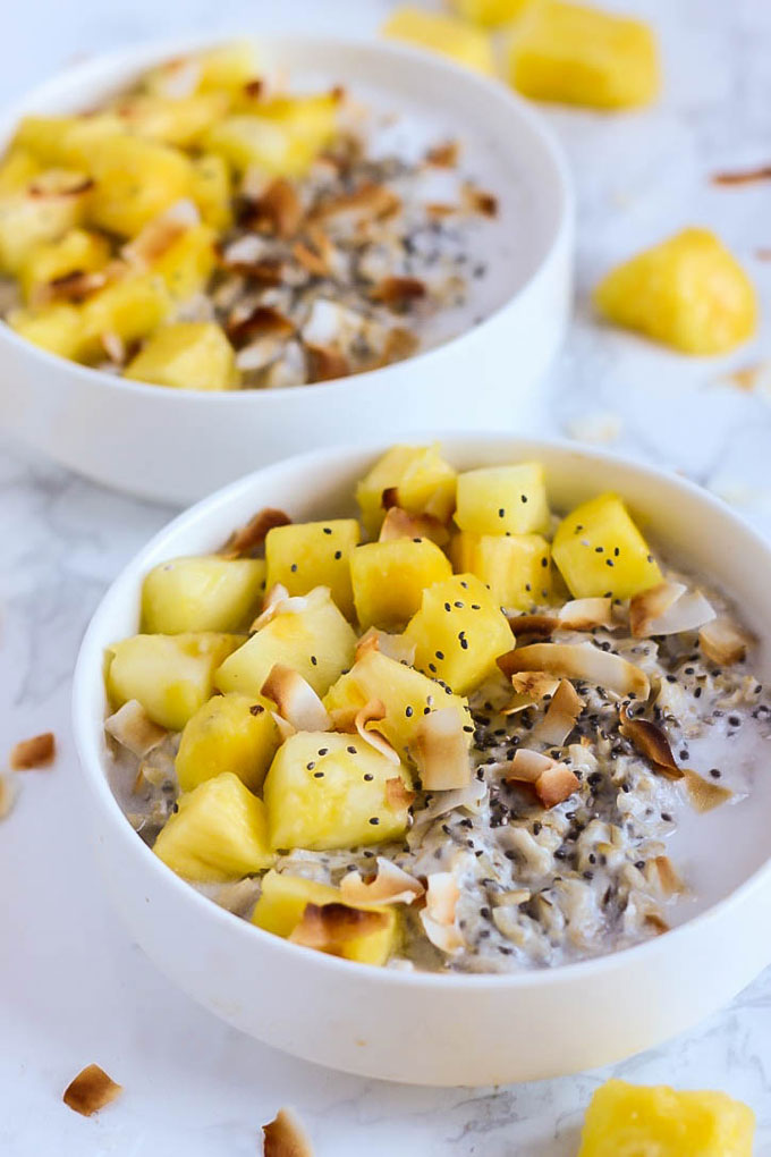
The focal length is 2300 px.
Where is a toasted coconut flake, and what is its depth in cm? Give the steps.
Location: (579, 666)
Edges: (501, 655), (647, 680)
Size in pixels = √((647 - 501)² + (680 - 655)²) = 148 px
Real size ≈ 2.6 cm
Depth = focal length · real size / size in pixels = 2300 · 2.6 / 148 = 40.4 cm
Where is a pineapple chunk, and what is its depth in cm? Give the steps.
Location: (684, 295)
Edges: (600, 283), (757, 305)
Size in pixels = √((757 - 600)² + (305 - 283)²) = 159 px
Real size ≈ 3.6 cm
Depth = focal length · real size / size in pixels = 2300 · 3.6 / 159 = 52.1 cm
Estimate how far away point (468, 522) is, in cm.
43.0
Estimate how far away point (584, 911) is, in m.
0.38
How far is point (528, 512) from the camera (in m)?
0.43
